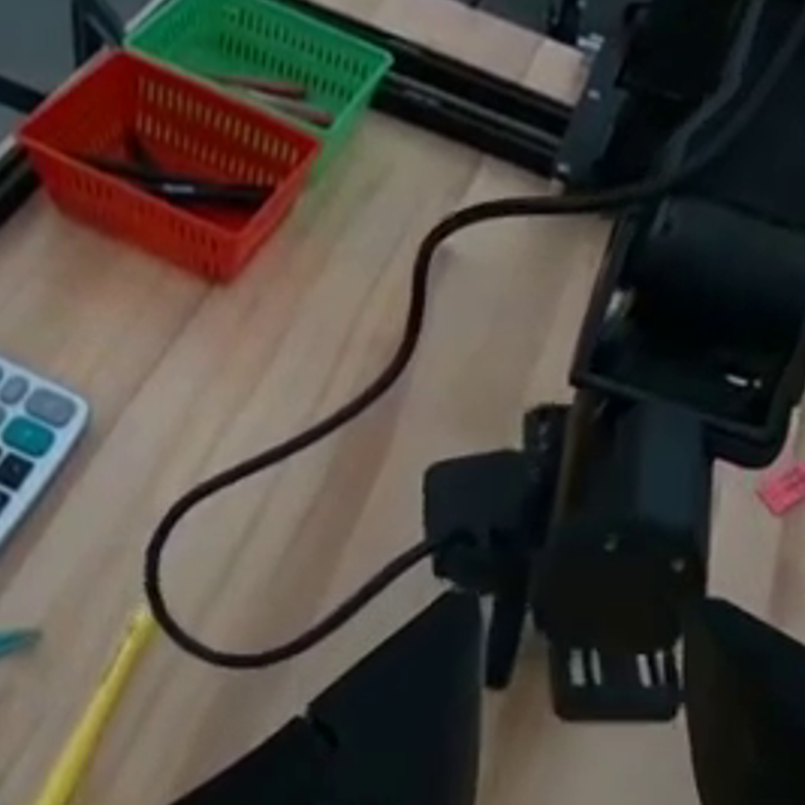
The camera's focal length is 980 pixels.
- Horizontal centring check: should the orange bin at pixel x=218, y=140 move left or right, with the camera held still?
- right
- Does the orange bin at pixel x=218, y=140 exceed the width that fits between gripper fingers opened to 10 inches? Answer yes or no.
- no
